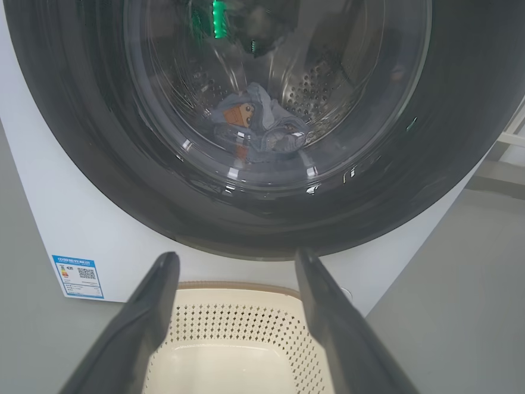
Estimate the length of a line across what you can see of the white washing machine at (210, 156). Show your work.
True size ≈ 53.0 cm
Endpoints: (13, 156), (482, 156)
Size in pixels = 482 - 13 = 469 px
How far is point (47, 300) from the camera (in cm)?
51.0
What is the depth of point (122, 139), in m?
0.306
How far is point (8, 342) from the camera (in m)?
0.441
